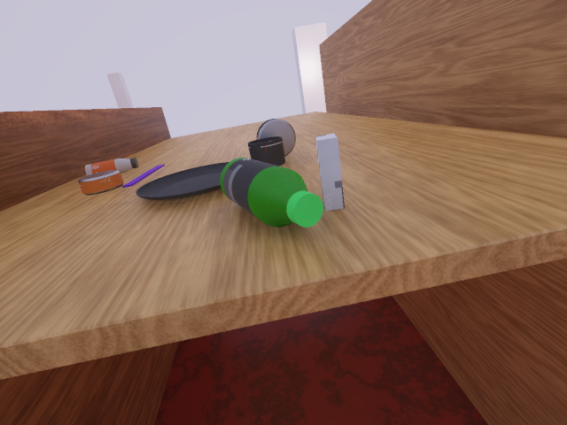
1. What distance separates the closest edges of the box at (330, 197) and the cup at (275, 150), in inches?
10in
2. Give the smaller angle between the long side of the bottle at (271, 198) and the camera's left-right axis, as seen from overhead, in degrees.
62°
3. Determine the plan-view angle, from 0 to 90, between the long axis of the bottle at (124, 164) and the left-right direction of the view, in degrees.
15°
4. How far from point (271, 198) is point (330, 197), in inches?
3in
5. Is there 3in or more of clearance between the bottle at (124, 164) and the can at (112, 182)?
Yes
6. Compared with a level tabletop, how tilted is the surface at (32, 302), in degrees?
0°
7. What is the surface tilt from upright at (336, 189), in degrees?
0°
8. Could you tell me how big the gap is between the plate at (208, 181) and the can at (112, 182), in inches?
5in
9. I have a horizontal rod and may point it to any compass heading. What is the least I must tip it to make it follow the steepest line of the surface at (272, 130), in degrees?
90°
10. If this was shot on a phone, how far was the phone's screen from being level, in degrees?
69°
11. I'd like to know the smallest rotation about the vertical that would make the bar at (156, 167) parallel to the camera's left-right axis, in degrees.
87°
